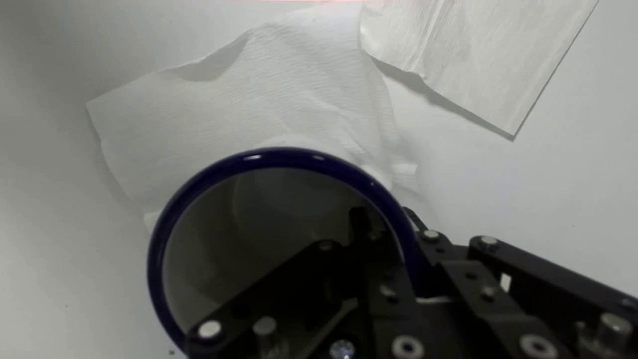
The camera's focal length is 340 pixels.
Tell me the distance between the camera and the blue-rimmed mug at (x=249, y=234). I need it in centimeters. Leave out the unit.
20.2
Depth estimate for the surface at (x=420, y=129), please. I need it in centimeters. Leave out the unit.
22.4
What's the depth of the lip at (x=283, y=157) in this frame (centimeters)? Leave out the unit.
12.6
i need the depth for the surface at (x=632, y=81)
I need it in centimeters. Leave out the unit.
21.5
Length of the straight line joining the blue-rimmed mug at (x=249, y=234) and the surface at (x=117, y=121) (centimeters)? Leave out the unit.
11.6
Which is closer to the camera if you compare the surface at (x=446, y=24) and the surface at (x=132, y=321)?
surface at (x=446, y=24)
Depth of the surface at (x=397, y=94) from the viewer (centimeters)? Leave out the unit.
21.6
